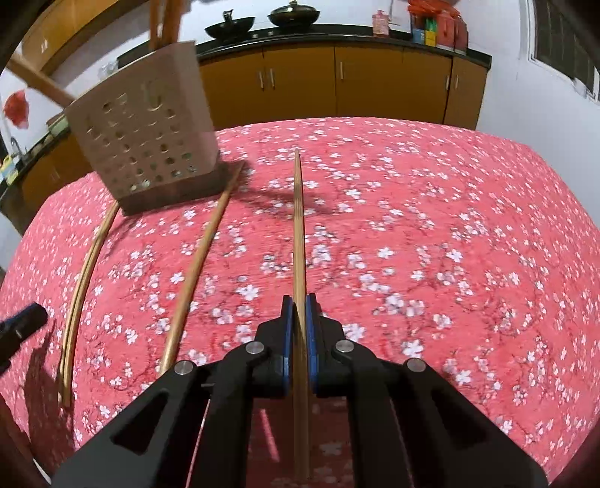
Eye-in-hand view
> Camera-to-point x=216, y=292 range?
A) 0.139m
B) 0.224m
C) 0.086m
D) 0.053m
A)
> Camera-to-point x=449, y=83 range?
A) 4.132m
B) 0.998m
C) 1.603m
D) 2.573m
B)
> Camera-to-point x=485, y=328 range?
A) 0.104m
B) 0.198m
A)
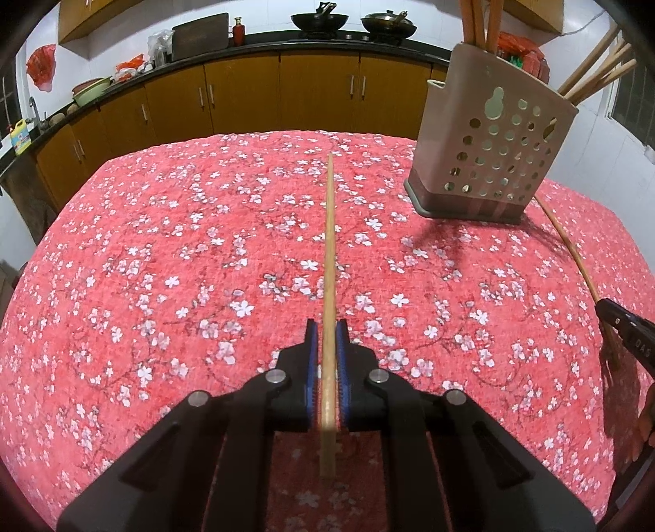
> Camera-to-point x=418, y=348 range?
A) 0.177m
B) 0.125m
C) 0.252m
B)
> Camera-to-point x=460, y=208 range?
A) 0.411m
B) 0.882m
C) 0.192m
C)
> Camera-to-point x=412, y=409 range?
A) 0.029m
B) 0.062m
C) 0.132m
B)
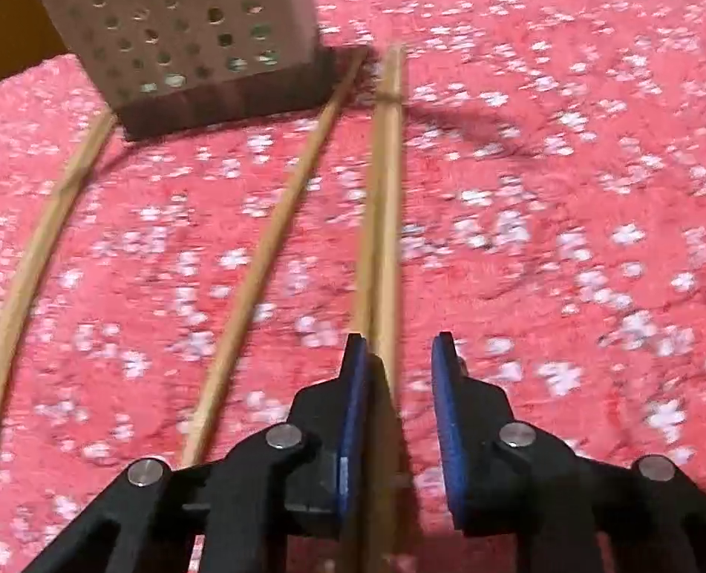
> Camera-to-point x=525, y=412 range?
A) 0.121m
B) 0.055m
A)
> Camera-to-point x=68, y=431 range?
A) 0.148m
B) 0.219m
A)
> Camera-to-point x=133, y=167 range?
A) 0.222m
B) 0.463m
A)
